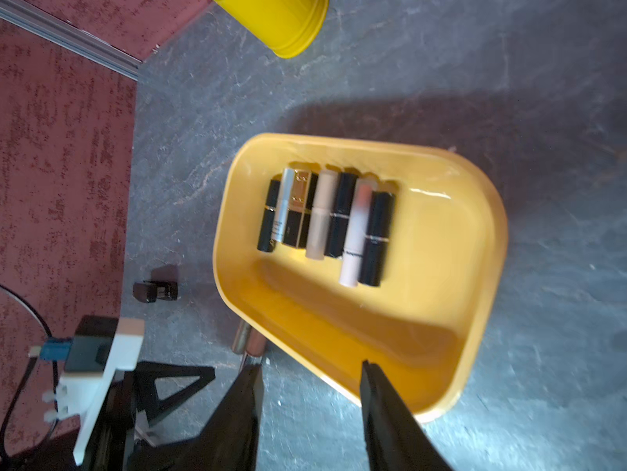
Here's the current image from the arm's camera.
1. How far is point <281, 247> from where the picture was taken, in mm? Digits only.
313
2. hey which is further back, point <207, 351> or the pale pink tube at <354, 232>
point <207, 351>
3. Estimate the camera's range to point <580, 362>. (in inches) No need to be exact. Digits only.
7
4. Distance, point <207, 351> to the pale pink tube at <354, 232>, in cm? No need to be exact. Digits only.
30
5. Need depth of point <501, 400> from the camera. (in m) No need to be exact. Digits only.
0.19
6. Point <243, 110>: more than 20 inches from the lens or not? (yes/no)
no
